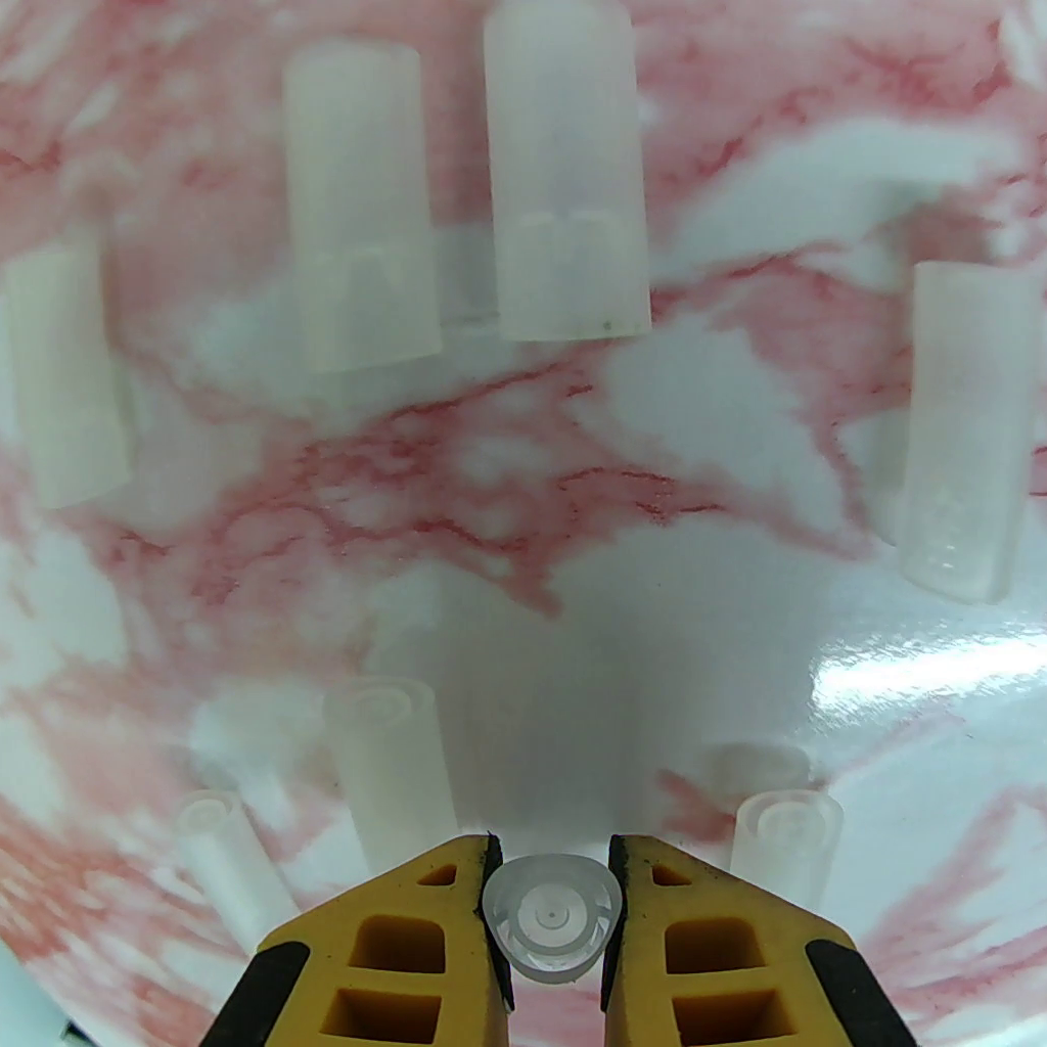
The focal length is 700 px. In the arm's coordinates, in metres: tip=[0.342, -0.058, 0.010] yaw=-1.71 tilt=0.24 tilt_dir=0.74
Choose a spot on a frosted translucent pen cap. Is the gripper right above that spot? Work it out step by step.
Frosted translucent pen cap: at (550, 907)
Going straight down, the gripper lands at: (525, 817)
Gap right in the image ≈ 0.008 m
Gap up in the image ≈ 0.011 m, ignoring height (the point only appears below the landing spot because of the viewpoint)
Image right, in the arm's axes = (cos(yaw), sin(yaw)) = (cos(-1.71), sin(-1.71)) = (-0.139, -0.990)
Image up, in the arm's axes = (-sin(yaw), cos(yaw)) = (0.990, -0.139)
Move = gap right × image right + gap up × image up = 0.008 × (-0.139, -0.990) + 0.011 × (0.990, -0.139) = (0.010, -0.009) m
Target = tip + move = (0.342, -0.058) + (0.010, -0.009) = (0.352, -0.067) m
Distance to move = √(0.010² + (-0.009)²) = 0.013 m
Lined up (within 0.02 m)? 0.013 < 0.02, so yes
